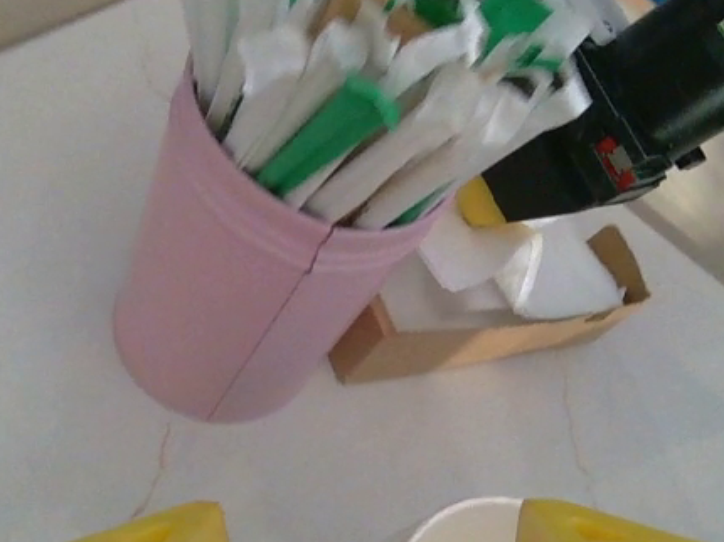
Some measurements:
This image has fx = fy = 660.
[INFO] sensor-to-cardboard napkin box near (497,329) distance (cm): 35.3
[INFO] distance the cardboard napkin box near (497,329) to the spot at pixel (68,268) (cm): 22.1
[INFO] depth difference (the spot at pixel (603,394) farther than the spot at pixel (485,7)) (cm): 28.3
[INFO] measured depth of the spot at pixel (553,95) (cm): 16.0
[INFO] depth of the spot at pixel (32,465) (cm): 27.0
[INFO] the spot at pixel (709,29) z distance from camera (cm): 23.8
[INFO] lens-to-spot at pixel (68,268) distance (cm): 32.4
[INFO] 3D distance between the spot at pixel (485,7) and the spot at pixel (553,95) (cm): 2.6
